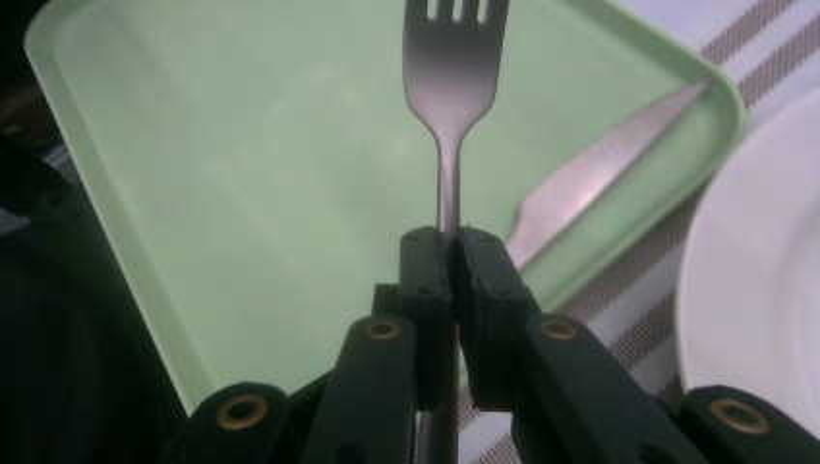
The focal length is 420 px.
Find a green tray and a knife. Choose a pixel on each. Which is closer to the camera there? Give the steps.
Green tray: at (240, 165), depth ≈ 23.1 cm
Knife: at (598, 165), depth ≈ 18.5 cm
Comparison: 18.5 < 23.1
Answer: knife
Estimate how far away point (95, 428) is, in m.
0.219
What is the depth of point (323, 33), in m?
0.251
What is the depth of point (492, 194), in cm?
19.5
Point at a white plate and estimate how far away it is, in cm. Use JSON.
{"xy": [764, 290], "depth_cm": 13.6}
